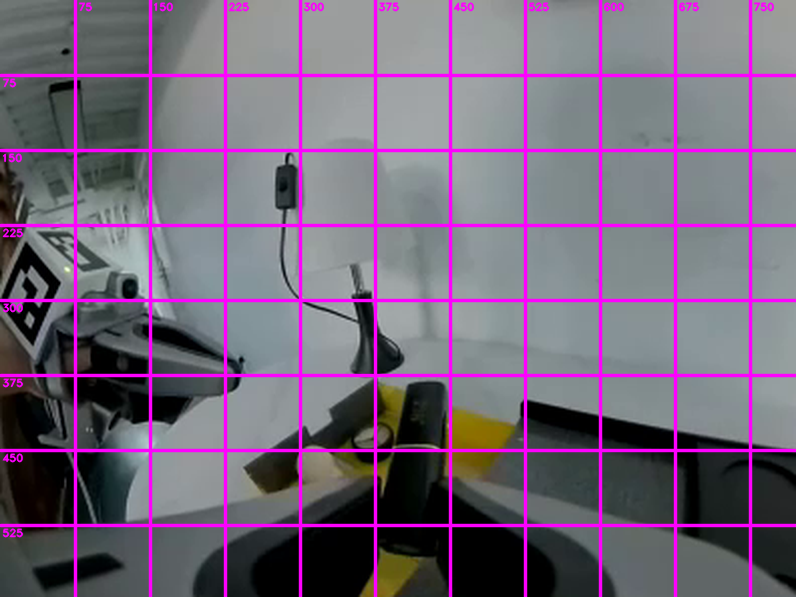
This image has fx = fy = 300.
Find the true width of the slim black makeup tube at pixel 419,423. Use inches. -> 0.9 inches
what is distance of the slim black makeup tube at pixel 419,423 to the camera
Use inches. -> 5.1 inches
